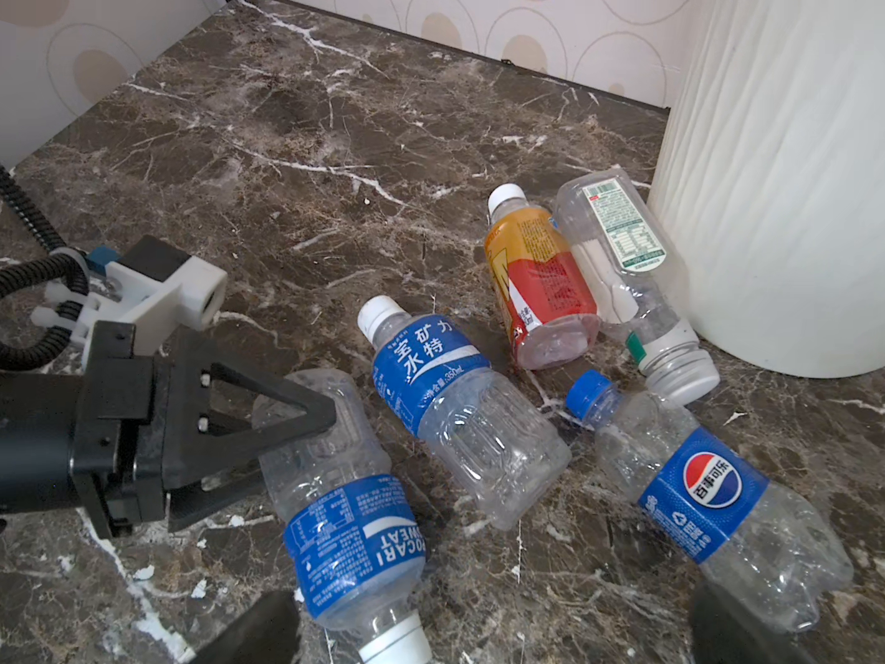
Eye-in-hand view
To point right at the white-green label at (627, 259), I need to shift 8.9 cm right and 2.6 cm up.
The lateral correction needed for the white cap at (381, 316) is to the left.
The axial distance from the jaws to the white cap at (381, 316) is 19.9 cm.
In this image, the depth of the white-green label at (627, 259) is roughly 26.8 cm.
